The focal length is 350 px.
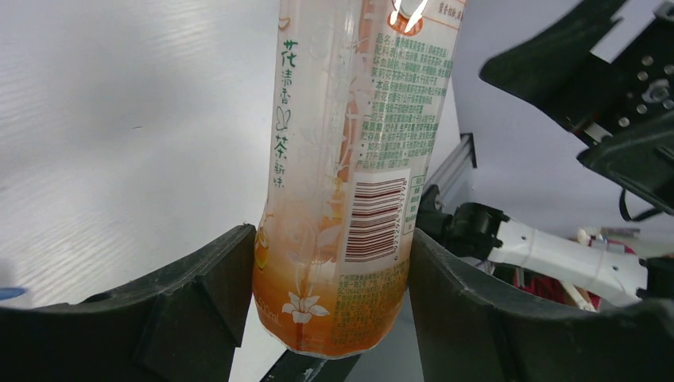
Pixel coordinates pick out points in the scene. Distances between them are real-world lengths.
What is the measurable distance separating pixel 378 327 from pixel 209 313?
0.196ft

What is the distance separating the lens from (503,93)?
28.82 inches

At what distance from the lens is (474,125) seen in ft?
2.64

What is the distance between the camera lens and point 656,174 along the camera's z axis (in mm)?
187

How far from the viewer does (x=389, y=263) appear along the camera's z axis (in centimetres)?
11.7

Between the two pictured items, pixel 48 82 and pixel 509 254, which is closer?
pixel 48 82

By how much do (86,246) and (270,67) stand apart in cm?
23.7

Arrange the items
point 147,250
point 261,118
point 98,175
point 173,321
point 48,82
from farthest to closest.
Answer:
point 261,118
point 147,250
point 98,175
point 48,82
point 173,321

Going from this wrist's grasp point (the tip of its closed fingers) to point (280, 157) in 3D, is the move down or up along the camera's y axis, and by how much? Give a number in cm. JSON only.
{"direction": "up", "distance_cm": 2.8}

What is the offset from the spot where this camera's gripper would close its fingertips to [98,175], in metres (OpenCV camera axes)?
(-0.178, -0.031, 0.107)

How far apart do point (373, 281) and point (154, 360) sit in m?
0.07

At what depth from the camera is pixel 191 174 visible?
0.31 meters

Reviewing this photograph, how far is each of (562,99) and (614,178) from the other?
0.344 ft

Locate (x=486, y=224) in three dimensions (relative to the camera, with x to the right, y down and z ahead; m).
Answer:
(0.219, 0.044, 0.522)

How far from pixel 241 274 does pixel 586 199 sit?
0.86 metres

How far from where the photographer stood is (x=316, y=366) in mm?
468

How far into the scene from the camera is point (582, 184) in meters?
0.75

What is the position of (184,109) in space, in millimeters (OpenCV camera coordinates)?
(-138, -75, 301)

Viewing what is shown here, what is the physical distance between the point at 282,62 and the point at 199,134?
24.2 cm

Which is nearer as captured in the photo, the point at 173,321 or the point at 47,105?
the point at 173,321

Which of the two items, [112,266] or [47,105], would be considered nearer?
[47,105]

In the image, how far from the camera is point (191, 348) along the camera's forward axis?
84 mm

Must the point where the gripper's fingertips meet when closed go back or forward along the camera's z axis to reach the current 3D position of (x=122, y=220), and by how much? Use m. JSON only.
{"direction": "forward", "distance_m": 0.122}

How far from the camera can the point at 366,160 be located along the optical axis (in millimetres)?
100

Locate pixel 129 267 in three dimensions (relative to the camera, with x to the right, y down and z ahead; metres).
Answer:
(-0.173, 0.059, 0.279)

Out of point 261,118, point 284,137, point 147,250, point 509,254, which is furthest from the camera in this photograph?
point 509,254

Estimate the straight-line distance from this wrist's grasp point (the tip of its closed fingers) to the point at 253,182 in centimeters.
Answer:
23.4
